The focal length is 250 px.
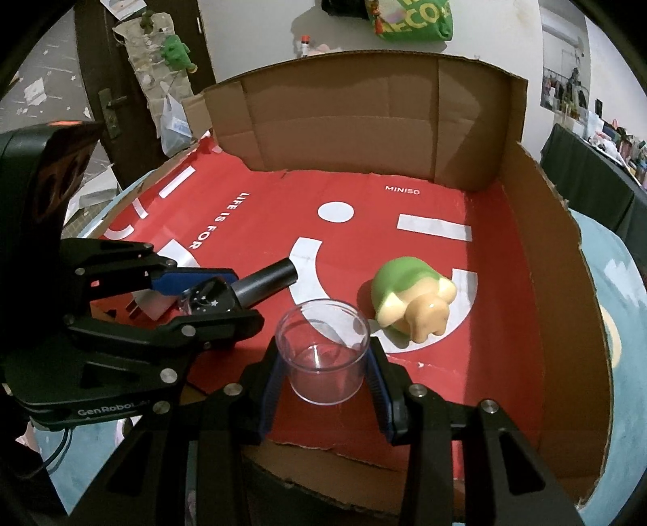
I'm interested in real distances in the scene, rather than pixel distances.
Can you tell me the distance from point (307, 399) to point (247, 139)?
29.8 centimetres

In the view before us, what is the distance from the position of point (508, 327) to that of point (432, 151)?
180 mm

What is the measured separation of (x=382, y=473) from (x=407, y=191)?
0.761 feet

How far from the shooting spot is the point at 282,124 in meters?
0.240

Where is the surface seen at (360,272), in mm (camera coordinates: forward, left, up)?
(166, -24, 6)

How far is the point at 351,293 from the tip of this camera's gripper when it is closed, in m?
0.042

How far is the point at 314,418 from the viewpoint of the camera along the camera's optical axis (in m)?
0.109

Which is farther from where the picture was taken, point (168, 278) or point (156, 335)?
point (168, 278)

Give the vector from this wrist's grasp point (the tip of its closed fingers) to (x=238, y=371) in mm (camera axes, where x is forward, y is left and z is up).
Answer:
(1, 50, -16)

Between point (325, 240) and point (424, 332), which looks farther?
point (325, 240)

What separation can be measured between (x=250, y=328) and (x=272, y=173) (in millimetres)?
227

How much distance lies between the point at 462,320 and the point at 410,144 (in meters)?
0.176

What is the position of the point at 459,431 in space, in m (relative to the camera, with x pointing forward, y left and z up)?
(0.061, -0.044, -0.049)

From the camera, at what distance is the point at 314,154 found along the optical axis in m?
0.259

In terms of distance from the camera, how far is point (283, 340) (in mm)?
104

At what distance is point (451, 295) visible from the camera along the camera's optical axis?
11.6 cm

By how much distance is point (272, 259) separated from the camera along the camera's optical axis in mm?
184

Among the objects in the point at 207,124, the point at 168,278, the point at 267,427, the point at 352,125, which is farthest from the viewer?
the point at 207,124

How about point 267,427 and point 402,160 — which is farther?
point 402,160

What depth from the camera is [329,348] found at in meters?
0.111

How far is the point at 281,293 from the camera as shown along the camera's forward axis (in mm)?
161

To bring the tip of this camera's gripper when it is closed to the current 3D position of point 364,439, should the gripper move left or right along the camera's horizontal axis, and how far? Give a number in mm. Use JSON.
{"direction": "right", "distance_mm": 18}

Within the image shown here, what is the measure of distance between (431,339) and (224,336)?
0.366 feet

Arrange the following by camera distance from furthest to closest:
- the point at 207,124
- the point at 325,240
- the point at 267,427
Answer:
1. the point at 207,124
2. the point at 325,240
3. the point at 267,427

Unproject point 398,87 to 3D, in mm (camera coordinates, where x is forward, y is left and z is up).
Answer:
(168, -67, 176)

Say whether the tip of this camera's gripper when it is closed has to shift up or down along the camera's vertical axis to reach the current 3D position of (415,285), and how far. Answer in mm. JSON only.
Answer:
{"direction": "up", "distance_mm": 34}

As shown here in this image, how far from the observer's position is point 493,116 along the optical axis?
0.478ft
